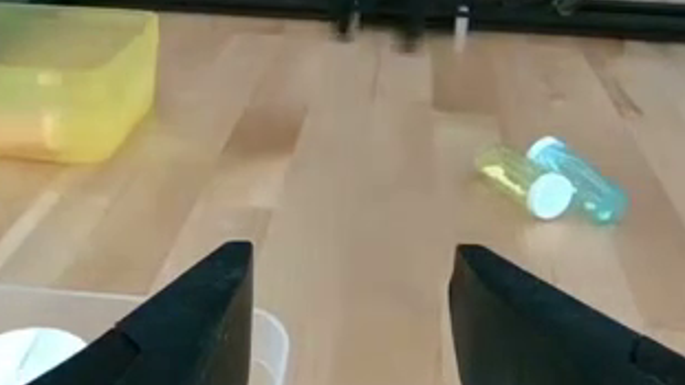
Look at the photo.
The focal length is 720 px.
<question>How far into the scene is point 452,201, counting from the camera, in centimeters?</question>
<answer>47.0cm.</answer>
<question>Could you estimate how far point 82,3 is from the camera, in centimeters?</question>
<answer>81.5cm.</answer>
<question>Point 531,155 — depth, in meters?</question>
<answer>0.475m.</answer>
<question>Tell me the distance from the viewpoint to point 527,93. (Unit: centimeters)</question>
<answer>63.7cm.</answer>
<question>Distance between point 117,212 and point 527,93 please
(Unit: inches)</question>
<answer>14.8in.</answer>
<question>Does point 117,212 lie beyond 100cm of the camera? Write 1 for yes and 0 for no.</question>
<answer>0</answer>
